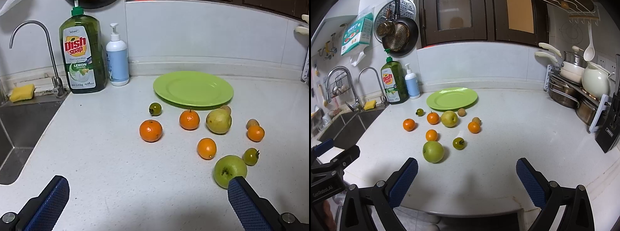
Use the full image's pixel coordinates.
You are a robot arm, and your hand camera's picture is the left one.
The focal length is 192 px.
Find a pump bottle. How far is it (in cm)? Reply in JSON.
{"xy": [117, 61], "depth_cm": 52.3}
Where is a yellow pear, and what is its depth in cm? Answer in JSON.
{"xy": [218, 121], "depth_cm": 34.7}
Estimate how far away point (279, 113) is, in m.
0.43
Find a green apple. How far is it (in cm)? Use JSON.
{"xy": [229, 171], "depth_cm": 24.2}
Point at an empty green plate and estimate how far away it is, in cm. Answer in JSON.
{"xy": [193, 90], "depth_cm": 52.5}
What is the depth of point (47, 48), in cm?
57.0
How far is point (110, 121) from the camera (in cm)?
42.0
